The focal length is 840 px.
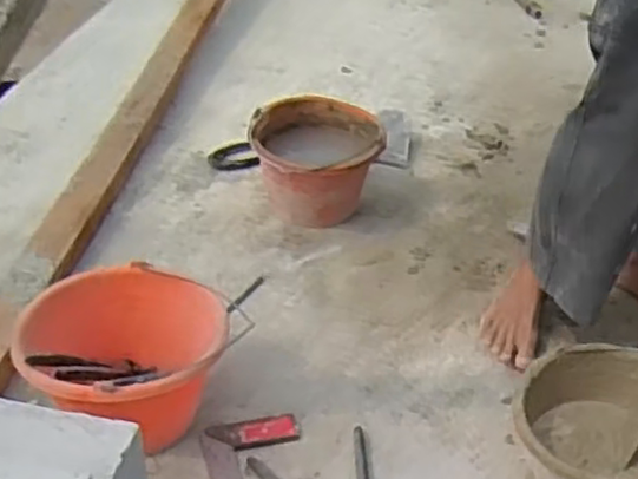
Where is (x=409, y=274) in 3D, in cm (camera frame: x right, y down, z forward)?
(15.3, 5.9, 139.0)

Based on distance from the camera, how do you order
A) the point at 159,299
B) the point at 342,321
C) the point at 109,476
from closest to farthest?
1. the point at 109,476
2. the point at 159,299
3. the point at 342,321

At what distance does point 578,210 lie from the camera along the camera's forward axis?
107.8cm

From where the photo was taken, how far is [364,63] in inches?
78.60

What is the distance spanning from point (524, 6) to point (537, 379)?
1595 millimetres

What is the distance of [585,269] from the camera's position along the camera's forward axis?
111.4cm

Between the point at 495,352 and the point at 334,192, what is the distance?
39.5 centimetres

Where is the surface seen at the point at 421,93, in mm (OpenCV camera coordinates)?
(235, -328, 1913)

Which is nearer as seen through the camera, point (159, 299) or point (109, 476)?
point (109, 476)

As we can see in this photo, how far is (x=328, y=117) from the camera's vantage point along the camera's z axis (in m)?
1.537

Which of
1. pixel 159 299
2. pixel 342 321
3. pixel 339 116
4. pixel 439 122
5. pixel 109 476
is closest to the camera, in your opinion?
pixel 109 476

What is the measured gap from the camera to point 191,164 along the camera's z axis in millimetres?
1587

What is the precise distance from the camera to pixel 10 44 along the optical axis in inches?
26.91

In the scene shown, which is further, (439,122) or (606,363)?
(439,122)

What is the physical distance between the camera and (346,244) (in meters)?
1.444

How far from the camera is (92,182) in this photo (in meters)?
1.430

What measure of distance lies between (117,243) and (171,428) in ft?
1.476

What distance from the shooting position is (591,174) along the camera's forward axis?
40.85 inches

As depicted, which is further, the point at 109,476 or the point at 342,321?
the point at 342,321

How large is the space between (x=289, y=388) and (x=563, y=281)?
0.414m

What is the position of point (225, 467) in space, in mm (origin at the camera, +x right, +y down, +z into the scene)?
(-116, 288, 1054)

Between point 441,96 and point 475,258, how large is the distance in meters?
0.596

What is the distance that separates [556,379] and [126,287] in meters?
0.577
